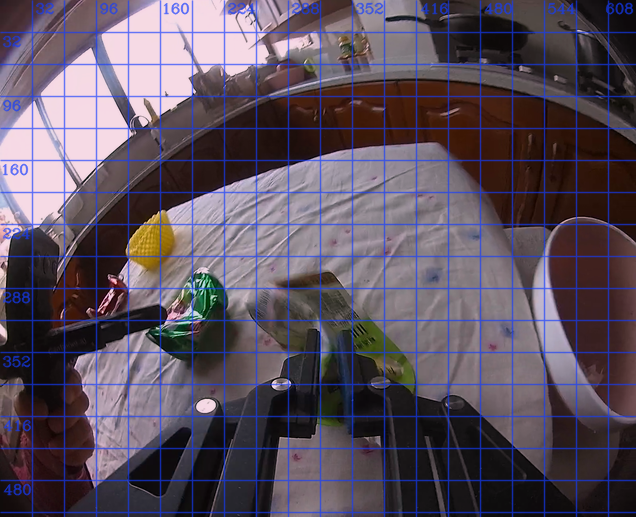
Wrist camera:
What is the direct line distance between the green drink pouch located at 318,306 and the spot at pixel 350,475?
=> ~10.7 centimeters.
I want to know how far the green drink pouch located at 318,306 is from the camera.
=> ~14.1 centimeters.
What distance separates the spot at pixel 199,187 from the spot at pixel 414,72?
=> ~118.0 centimeters.
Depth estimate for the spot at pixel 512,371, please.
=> ~11.3 centimeters.
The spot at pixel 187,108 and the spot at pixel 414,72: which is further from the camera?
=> The spot at pixel 187,108.
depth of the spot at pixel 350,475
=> ~10.8 centimeters.
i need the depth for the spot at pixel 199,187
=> ~118.2 centimeters.
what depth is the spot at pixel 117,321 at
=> ~13.4 centimeters.
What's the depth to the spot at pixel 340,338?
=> ~11.2 centimeters.
